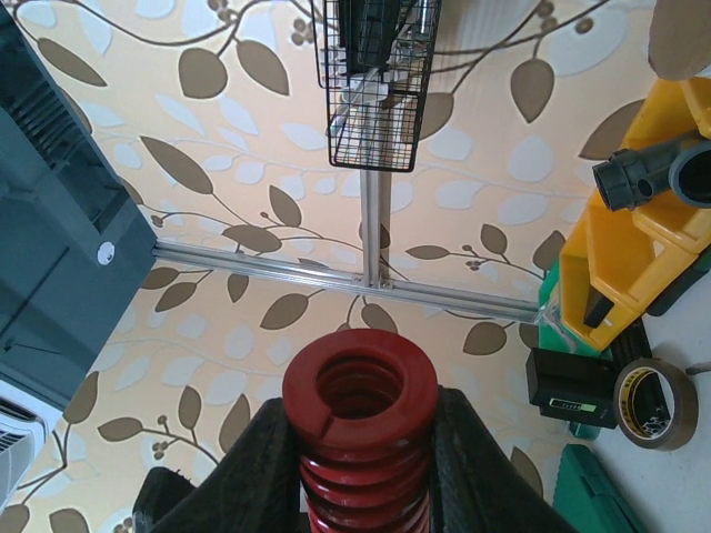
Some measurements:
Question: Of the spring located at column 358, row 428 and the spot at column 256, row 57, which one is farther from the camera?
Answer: the spot at column 256, row 57

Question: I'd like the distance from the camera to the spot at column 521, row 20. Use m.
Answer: That's 0.466 metres.

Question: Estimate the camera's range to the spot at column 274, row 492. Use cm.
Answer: It's roughly 6.9 centimetres from the lens.

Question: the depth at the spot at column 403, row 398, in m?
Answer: Approximately 0.082 metres.

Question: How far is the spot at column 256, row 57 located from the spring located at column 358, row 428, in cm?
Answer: Around 59.6 centimetres, point to point.

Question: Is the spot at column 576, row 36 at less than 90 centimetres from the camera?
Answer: yes

